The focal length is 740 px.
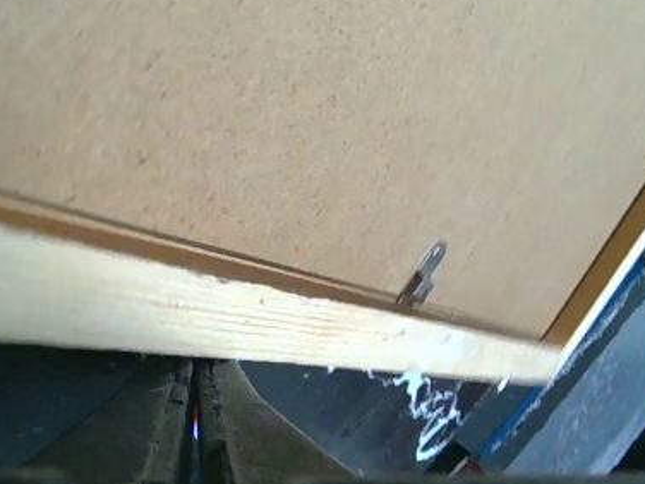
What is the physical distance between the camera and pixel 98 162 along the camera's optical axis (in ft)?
0.352

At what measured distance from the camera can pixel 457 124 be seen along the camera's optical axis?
178mm

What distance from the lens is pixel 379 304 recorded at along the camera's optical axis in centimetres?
19.0

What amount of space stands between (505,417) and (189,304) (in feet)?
0.915

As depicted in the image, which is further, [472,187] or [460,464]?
[460,464]

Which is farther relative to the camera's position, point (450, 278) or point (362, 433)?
point (362, 433)

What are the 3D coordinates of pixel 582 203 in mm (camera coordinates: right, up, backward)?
(86, 13, -266)

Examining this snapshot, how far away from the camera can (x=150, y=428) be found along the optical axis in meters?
0.091

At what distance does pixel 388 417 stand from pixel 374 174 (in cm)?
11.9

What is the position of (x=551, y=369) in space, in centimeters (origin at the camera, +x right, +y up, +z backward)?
(9.1, -5.2, -31.5)

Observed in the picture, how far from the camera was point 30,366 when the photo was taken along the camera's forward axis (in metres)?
0.121

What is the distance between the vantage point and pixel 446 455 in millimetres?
345

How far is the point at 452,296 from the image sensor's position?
22.8 centimetres

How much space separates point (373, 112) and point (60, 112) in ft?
0.233

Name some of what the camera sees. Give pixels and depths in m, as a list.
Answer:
- pale rail (6, 292): 0.100 m

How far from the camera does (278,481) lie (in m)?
0.076

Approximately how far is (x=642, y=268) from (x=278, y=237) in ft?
0.990
